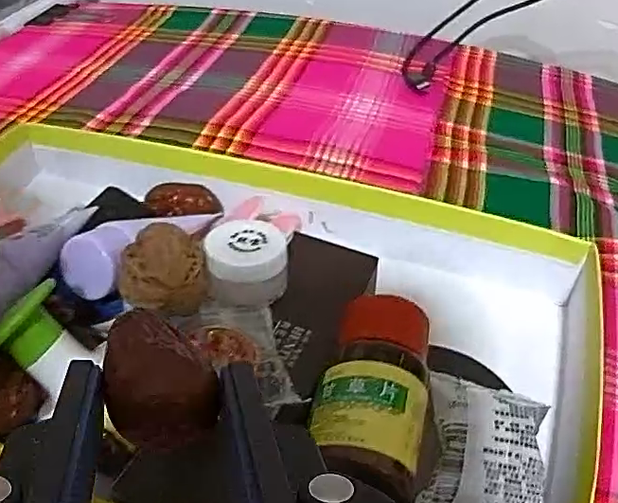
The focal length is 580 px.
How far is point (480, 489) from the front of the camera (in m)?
0.141

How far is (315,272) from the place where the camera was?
207 millimetres

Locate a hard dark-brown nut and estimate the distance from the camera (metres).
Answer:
[160,379], 0.113 metres

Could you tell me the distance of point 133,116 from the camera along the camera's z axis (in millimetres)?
342

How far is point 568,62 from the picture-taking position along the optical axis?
51.1 centimetres

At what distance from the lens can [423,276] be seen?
0.794 ft

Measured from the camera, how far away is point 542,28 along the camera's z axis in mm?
500

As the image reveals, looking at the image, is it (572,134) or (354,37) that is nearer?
(572,134)

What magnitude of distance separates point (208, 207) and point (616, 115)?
0.963ft

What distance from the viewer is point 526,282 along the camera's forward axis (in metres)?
0.232

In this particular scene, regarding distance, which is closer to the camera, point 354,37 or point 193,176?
point 193,176

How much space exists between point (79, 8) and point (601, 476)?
557 millimetres

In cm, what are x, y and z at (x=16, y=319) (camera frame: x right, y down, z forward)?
(-7.9, 2.0, 14.4)

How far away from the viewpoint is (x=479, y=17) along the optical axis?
0.511 meters

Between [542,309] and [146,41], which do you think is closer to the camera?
[542,309]

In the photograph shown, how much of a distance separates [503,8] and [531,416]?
450mm

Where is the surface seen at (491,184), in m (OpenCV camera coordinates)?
(0.097, -0.034, 0.297)

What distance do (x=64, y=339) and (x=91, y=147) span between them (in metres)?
0.139
